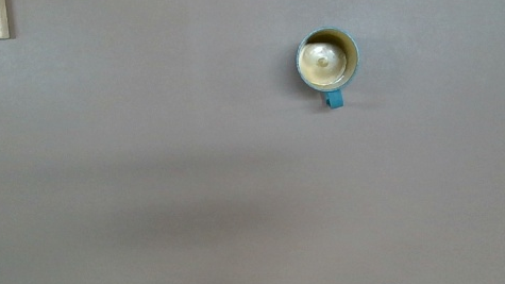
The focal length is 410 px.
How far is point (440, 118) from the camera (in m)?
0.636
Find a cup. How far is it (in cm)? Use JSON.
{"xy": [327, 57], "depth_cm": 62.6}
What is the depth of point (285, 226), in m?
0.670
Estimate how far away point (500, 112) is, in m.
0.633
